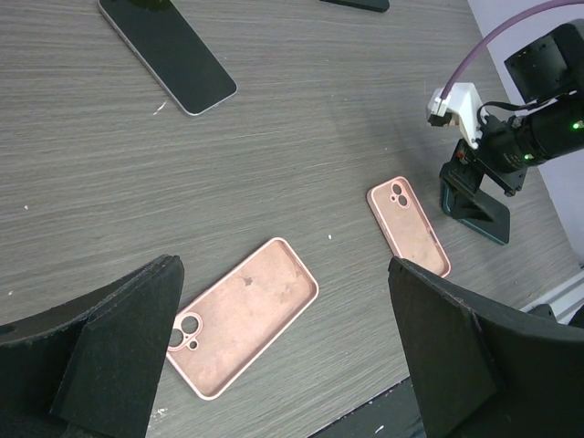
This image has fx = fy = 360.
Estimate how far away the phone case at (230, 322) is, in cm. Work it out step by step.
True size ≈ 16.3 cm
Edge pixels: (180, 373), (297, 256)
Apparent size = sqrt((297 - 180)^2 + (373 - 256)^2) = 165 px
Depth = focal length * true size / apparent size = 360 * 16.3 / 165 = 35.6 cm
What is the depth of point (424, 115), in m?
0.576
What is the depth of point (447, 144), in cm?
58.2
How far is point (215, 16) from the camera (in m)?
0.446
